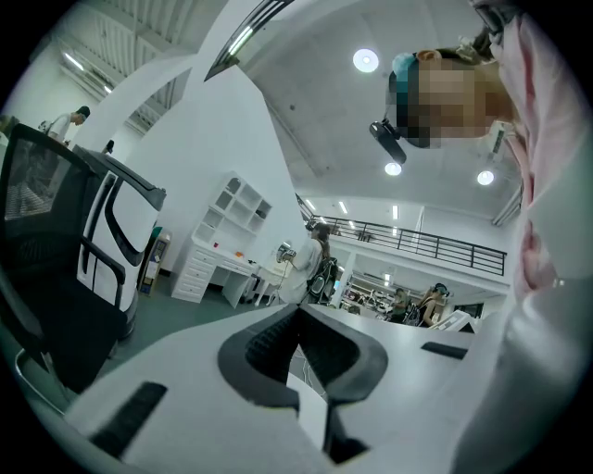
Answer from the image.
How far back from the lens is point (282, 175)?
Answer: Close to 2828 millimetres.
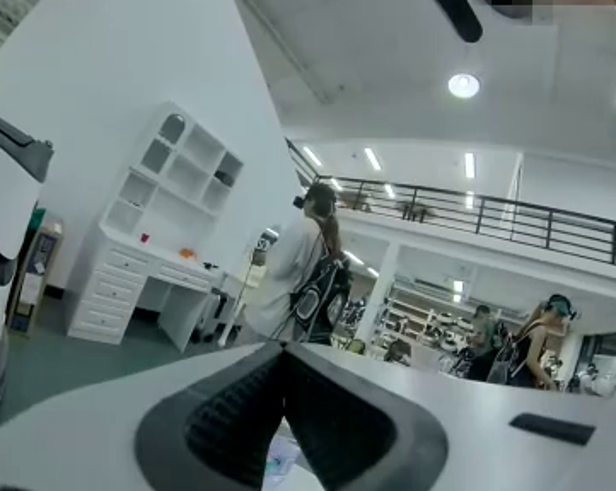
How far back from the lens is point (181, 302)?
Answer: Close to 2229 millimetres.
